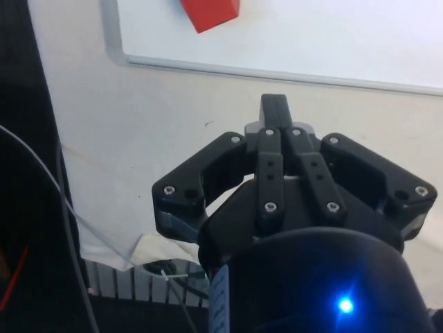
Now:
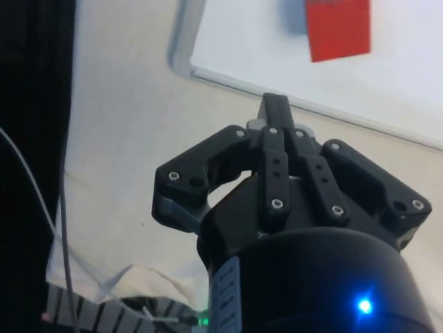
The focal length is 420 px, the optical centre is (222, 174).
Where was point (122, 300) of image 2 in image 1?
[143, 266]
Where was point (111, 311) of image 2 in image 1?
[141, 278]
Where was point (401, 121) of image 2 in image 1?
[313, 68]
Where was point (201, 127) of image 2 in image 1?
[153, 105]
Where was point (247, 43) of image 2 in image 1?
[160, 28]
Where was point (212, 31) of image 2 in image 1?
[131, 24]
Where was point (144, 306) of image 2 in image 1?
[162, 270]
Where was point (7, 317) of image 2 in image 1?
[63, 295]
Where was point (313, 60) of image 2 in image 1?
[198, 32]
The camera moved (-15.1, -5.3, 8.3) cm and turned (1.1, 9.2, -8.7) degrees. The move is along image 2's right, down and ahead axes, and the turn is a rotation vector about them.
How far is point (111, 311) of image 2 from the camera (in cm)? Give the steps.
In image 1: (141, 278)
Lens distortion: small
Without the rotation = (141, 278) rotated by (-1.1, -9.2, 8.7) degrees = (51, 272)
Disparity in x = 51 − 111 = -60 px
Pixels from centre = 51 − 222 = -171 px
Depth = (focal length × move right − pixels from centre × move ahead) / disparity = (420 × (-15.1) − (-171) × 8.3) / (-60) = (-6342 − (-1419.3)) / (-60) = -4922.7 / (-60) = 82.0 cm
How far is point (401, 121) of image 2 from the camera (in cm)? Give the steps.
In image 1: (313, 68)
Lens distortion: small
Without the rotation = (313, 68) rotated by (-1.1, -9.2, 8.7) degrees = (258, 88)
Disparity in x = 258 − 401 = -143 px
Pixels from centre = 258 − 222 = 36 px
Depth = (focal length × move right − pixels from centre × move ahead) / disparity = (420 × (-15.1) − 36 × 8.3) / (-143) = (-6342 − 298.8) / (-143) = -6640.8 / (-143) = 46.4 cm
